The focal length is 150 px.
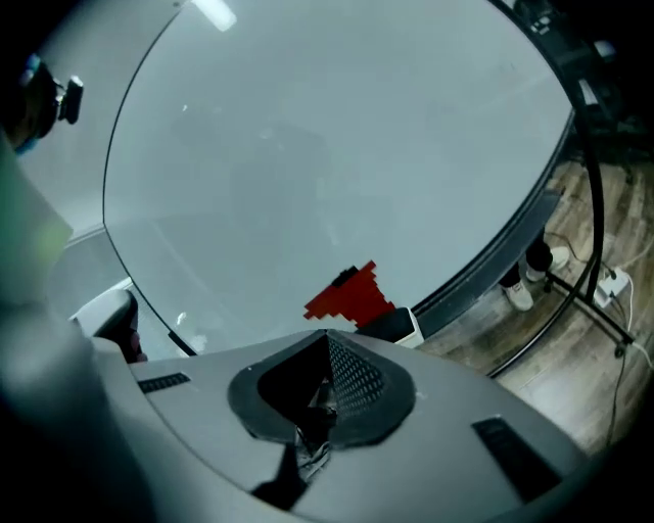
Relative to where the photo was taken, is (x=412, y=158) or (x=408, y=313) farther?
(x=408, y=313)

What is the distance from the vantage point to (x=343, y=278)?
177 millimetres

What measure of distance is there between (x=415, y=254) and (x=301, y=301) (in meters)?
0.149

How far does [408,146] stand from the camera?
0.391ft

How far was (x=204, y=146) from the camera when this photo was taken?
0.138m

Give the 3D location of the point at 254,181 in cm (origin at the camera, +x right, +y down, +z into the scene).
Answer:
(-7.9, -8.5, 15.0)

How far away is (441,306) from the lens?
154mm

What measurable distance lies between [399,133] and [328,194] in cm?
9.3

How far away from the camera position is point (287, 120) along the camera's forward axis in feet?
0.404

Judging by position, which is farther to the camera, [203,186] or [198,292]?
[198,292]

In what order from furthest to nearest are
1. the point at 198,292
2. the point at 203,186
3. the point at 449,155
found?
the point at 198,292 > the point at 203,186 > the point at 449,155

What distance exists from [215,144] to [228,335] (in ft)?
1.066

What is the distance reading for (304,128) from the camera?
125 millimetres

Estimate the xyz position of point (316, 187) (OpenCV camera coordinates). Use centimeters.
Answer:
(-1.1, -7.2, 14.6)

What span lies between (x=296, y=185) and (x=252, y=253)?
99 millimetres

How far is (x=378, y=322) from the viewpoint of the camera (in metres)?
0.185

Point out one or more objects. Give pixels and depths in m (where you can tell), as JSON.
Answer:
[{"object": "eraser", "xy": [393, 325]}, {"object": "whiteboard", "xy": [328, 153], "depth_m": 0.133}]

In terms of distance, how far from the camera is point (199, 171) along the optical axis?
15.0cm
